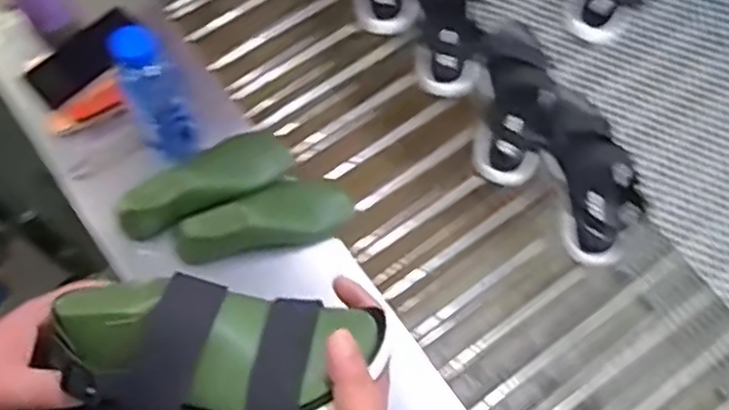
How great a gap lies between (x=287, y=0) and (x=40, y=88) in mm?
380

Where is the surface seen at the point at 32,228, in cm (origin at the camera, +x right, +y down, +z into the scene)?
(-71.7, 5.0, 150.8)

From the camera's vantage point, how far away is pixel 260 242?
816 millimetres

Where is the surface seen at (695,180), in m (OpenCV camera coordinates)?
(0.441, -0.033, 0.944)

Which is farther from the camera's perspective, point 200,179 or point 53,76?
point 53,76

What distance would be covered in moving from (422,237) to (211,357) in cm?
64.6

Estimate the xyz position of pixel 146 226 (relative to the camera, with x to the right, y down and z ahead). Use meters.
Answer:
(-0.252, 0.025, 0.809)

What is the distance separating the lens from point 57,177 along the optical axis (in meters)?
0.872

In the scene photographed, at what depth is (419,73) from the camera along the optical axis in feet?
3.131

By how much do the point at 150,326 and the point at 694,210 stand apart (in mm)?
751

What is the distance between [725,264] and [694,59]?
291mm

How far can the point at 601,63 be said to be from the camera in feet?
3.270

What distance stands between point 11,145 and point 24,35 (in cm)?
84.3

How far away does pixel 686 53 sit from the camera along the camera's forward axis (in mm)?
990

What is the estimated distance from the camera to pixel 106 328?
1.418ft

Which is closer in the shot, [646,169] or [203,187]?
[203,187]

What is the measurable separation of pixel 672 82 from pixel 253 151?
589 mm

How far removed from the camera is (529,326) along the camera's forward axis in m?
1.077

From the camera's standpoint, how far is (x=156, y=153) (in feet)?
2.844

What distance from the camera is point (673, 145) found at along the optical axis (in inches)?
38.22

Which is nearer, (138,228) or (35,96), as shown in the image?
(138,228)
